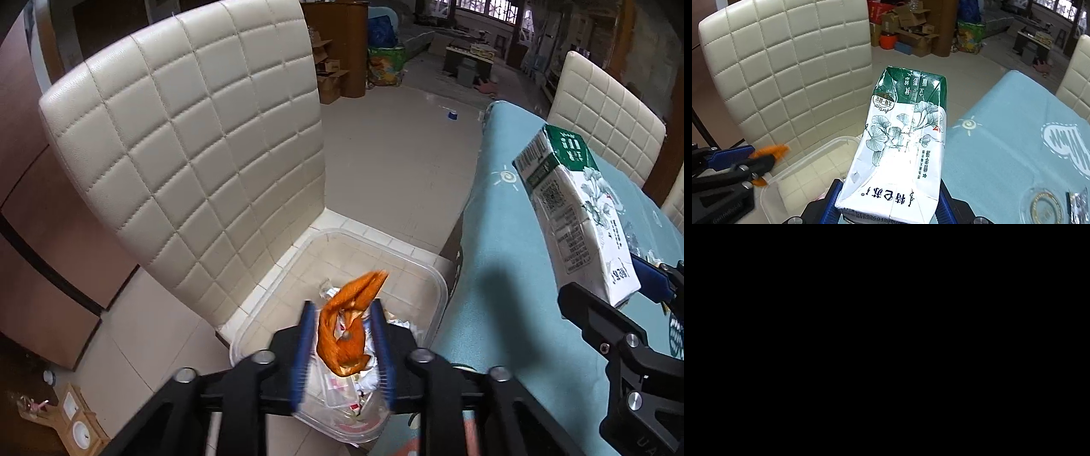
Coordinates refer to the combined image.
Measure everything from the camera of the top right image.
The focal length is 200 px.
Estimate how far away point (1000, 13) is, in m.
3.28
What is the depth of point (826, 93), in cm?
49.5
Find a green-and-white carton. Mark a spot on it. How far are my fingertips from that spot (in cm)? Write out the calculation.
Where the fingertips would meet: at (888, 191), depth ~ 12.9 cm
Green-and-white carton: at (904, 149), depth ~ 11.3 cm
Ahead = object depth - fingertip depth = 11.3 - 12.9 = -1.6 cm
Right of the fingertips ~ 0.9 cm
Down from the fingertips ~ -2.9 cm
Total distance = sqrt(ahead**2 + right**2 + down**2) = sqrt((-1.6)**2 + 0.9**2 + (-2.9)**2) = 3.4 cm
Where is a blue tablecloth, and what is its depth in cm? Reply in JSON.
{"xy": [1001, 156], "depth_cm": 25.3}
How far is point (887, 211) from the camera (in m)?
0.09
